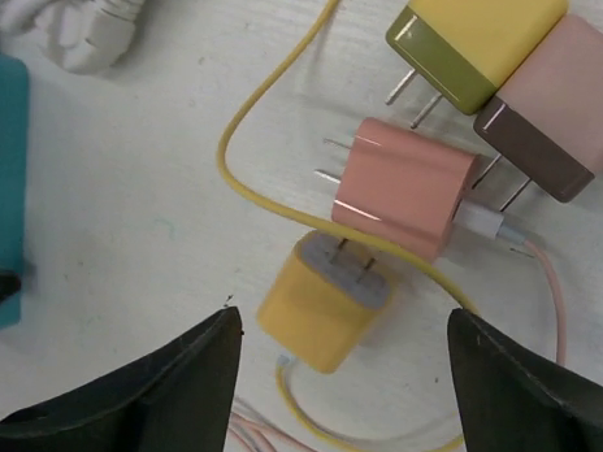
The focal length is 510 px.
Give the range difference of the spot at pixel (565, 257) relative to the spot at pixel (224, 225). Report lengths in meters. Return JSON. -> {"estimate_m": -0.064}
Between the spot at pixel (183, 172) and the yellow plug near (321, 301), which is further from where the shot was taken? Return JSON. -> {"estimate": "spot at pixel (183, 172)"}
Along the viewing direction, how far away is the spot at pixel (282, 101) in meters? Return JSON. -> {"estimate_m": 0.221}
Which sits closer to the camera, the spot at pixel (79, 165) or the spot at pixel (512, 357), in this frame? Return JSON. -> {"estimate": "spot at pixel (512, 357)"}
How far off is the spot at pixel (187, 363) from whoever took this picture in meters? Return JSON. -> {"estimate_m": 0.102}
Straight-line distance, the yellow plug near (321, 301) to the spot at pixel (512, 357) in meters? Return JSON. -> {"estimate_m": 0.105}
